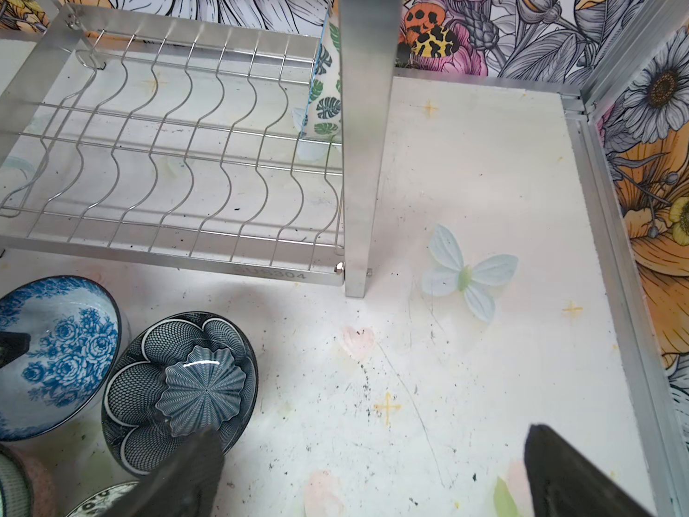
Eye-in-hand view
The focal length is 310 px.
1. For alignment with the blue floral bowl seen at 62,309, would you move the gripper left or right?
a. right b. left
b
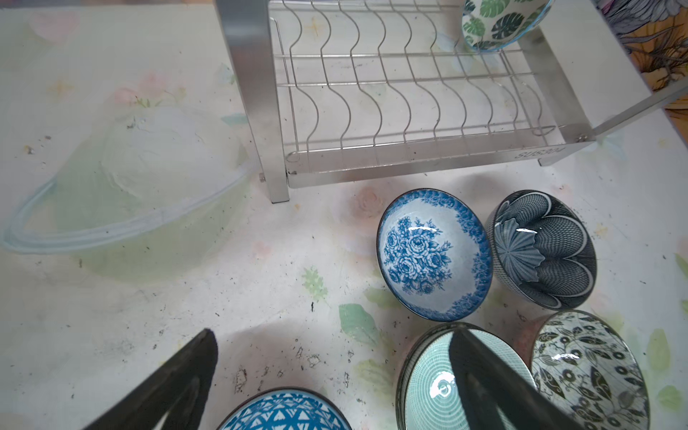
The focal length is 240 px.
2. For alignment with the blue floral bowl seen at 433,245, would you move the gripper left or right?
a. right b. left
a
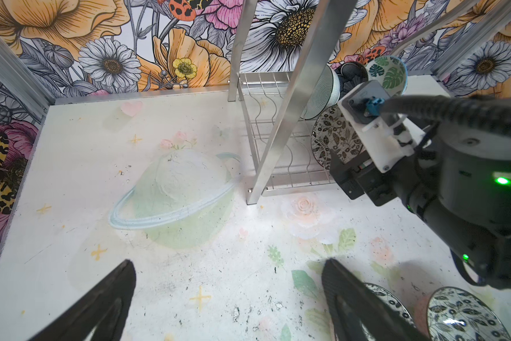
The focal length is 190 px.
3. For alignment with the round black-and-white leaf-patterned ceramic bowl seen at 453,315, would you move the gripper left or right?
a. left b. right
b
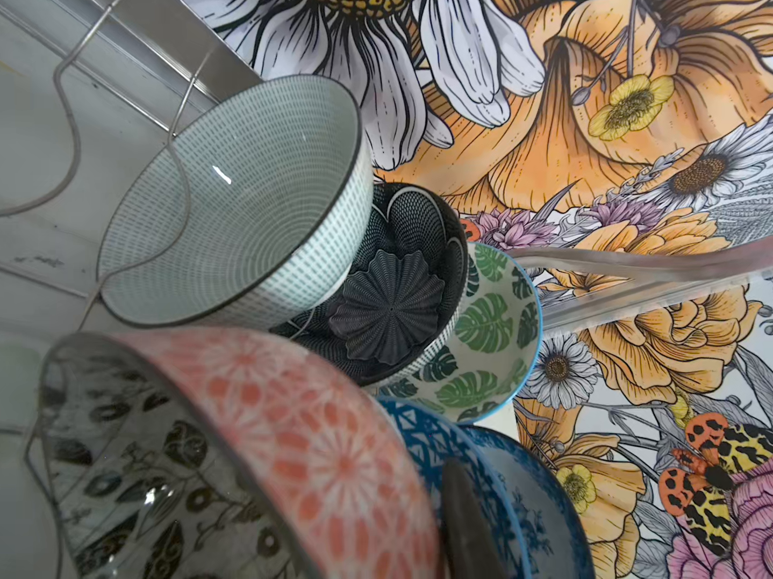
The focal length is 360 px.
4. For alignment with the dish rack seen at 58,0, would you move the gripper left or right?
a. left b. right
a
